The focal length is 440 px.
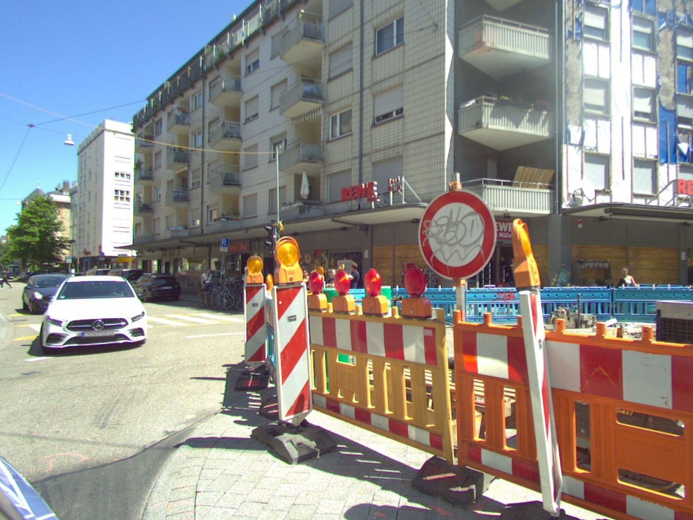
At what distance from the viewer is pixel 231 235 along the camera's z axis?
938 inches

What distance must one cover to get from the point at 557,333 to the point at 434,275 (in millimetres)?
4824

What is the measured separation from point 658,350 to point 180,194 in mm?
30151

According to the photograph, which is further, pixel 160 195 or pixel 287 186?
pixel 160 195

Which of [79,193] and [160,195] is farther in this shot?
[79,193]

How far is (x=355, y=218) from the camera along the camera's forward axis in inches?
645

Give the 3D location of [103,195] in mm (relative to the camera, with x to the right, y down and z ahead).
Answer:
(-28584, -7394, 53189)

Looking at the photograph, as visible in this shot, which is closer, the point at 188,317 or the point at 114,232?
the point at 188,317

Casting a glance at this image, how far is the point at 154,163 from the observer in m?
36.7

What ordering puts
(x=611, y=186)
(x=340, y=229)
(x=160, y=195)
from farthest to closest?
(x=160, y=195) > (x=340, y=229) > (x=611, y=186)

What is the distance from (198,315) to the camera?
18.6 m

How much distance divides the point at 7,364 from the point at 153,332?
4191 millimetres

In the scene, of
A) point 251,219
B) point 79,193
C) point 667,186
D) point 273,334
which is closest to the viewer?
point 273,334

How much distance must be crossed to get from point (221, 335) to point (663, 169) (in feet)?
57.8

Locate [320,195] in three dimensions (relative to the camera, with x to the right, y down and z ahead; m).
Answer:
(-1.17, -2.88, 20.19)

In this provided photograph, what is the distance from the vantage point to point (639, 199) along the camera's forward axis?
54.6 feet

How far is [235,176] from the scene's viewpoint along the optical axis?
26.3 metres

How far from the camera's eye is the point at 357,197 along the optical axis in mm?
16126

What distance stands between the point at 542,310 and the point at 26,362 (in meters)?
12.1

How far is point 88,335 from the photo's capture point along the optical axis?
8.66m

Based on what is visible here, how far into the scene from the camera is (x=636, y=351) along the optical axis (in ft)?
34.5

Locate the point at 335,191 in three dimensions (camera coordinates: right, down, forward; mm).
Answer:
(-487, -2994, 19697)

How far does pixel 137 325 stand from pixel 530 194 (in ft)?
42.3
